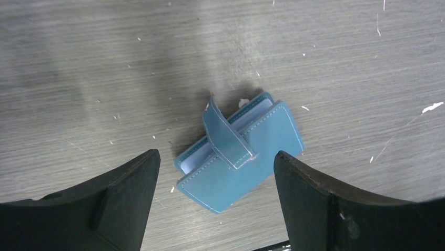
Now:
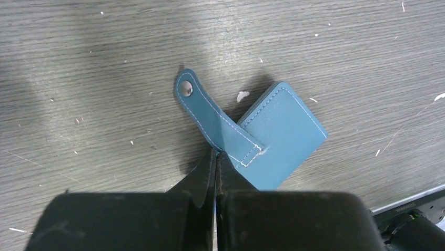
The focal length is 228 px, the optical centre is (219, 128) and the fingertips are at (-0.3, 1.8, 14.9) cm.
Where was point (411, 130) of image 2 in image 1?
[403, 139]
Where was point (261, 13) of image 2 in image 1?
[257, 38]
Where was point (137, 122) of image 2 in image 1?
[159, 121]
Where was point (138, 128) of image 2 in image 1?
[159, 126]
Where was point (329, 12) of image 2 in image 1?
[313, 37]
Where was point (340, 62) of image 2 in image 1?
[326, 76]
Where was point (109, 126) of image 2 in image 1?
[137, 123]
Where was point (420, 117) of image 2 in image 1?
[410, 127]
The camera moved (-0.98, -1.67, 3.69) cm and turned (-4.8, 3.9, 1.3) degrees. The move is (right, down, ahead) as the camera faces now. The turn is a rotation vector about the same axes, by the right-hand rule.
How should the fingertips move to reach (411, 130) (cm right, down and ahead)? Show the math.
In image 1: (403, 139)
Lens distortion: small
Without the rotation = (403, 139) rotated by (4.8, -3.9, -1.3) degrees = (379, 116)
Parallax in x = 379 - 411 = -32 px
Pixels from centre = 379 - 219 = 160 px
Depth = (focal length * move right - pixels from centre * move ahead) / parallax = (228 * (-0.98) - 160 * 3.69) / (-32) = (-223.44 - 590.4) / (-32) = -813.84 / (-32) = 25.4 cm
Right of the camera ~ 21.7 cm
Down from the camera ~ 0.2 cm
From the fingertips = (right, down, depth) - fingertips = (21.7, 0.2, 25.4) - (-0.3, 1.8, 14.9) = (22.0, -1.6, 10.5) cm
If I closed now, would that point be between the fingertips? no
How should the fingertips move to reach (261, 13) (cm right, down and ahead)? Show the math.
In image 1: (257, 38)
Lens distortion: small
Without the rotation = (257, 38) rotated by (4.8, -3.9, -1.3) degrees = (240, 15)
Parallax in x = 240 - 261 = -21 px
Pixels from centre = 240 - 219 = 21 px
Depth = (focal length * move right - pixels from centre * move ahead) / parallax = (228 * (-0.98) - 21 * 3.69) / (-21) = (-223.44 - 77.49) / (-21) = -300.93 / (-21) = 14.3 cm
Right of the camera = (x - centre x) * depth / focal length = (261 - 219) * 14.3 / 228 = 2.6 cm
Down from the camera = (y - centre y) * depth / focal length = (13 - 128) * 14.3 / 228 = -7.2 cm
From the fingertips = (right, down, depth) - fingertips = (2.6, -7.2, 14.3) - (-0.3, 1.8, 14.9) = (2.9, -9.0, -0.6) cm
If I closed now, would that point be between the fingertips? no
